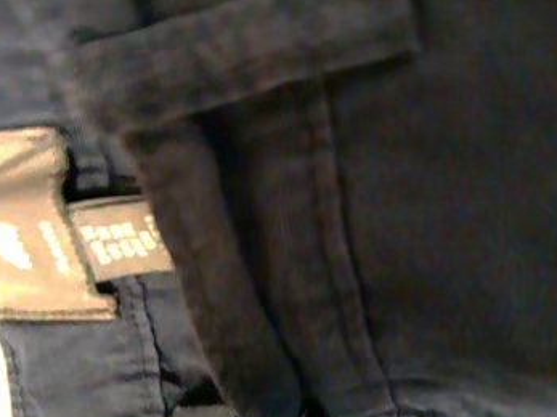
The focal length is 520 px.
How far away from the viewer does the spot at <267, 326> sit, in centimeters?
about 11.4 cm
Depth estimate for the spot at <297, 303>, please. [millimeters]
about 113 mm
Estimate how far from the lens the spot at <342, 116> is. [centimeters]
about 10.5 cm
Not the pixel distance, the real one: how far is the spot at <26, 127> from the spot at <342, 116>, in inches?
about 2.5 in
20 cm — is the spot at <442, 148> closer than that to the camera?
yep
